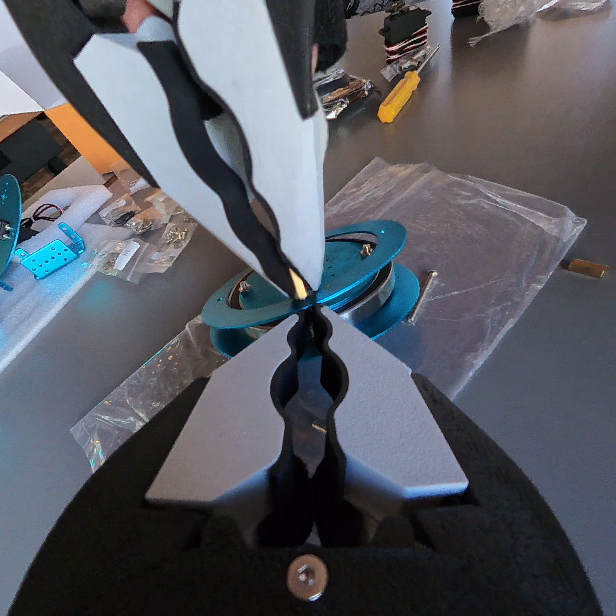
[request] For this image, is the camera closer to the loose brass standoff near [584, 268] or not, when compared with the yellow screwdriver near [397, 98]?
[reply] Yes.
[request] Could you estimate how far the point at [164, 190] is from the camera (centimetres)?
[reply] 12.9 centimetres.
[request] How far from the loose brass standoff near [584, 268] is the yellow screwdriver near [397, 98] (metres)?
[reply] 0.247 metres.
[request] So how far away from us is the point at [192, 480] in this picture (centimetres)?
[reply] 6.4 centimetres.
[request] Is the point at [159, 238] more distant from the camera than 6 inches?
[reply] Yes.
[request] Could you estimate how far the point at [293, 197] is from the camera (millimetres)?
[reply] 116 millimetres.
